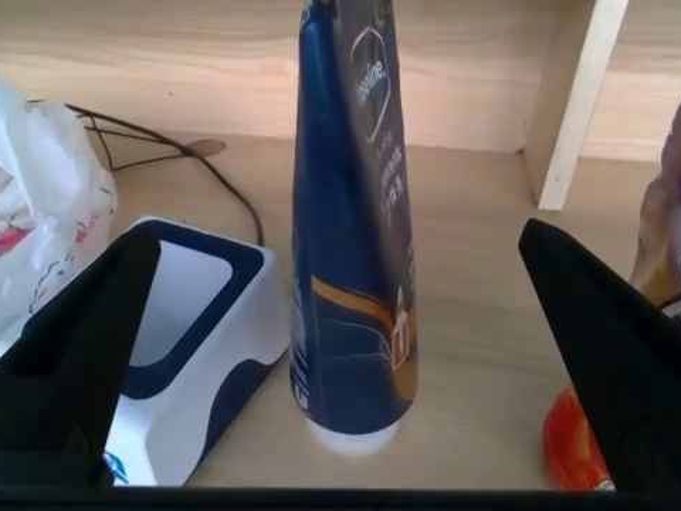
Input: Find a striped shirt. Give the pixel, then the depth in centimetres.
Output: Striped shirt not found.
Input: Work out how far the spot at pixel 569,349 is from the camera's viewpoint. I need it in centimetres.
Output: 10.3cm.
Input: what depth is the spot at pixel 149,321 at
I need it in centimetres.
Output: 20.1cm.
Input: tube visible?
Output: Yep.
